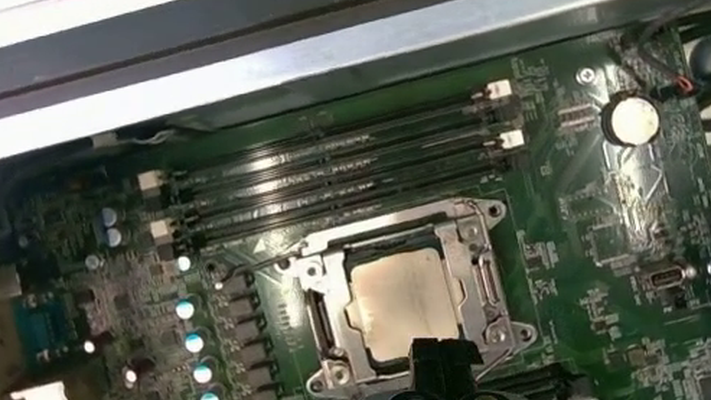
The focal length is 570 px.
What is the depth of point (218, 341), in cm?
25.4
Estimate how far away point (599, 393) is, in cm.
25.2
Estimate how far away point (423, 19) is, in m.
0.099
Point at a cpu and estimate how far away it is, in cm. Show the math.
Pixel: (401, 298)
Edges: (349, 322), (450, 288)
Size in pixels = sqrt((450 - 349)^2 + (322 - 288)^2) = 107 px
Physical size ≈ 4.6 cm
Distance = focal length * physical size / size in pixels = 570 * 4.6 / 107 = 24.5 cm
